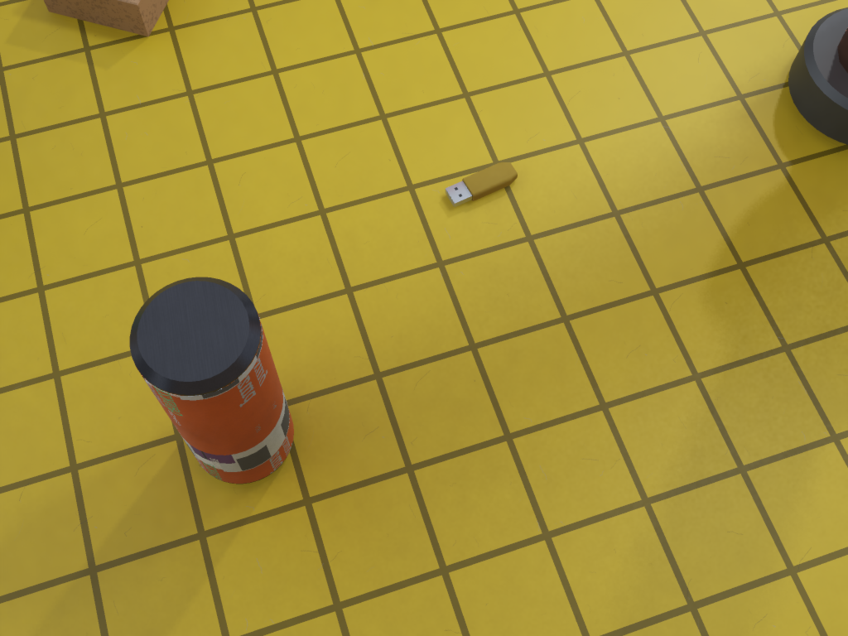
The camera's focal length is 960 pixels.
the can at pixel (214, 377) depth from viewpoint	0.380 m.
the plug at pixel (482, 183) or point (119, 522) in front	Point (119, 522).
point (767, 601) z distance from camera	0.476 m.
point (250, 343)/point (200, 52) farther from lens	Point (200, 52).
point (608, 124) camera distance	0.601 m.
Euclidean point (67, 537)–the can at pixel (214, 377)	0.167 m.
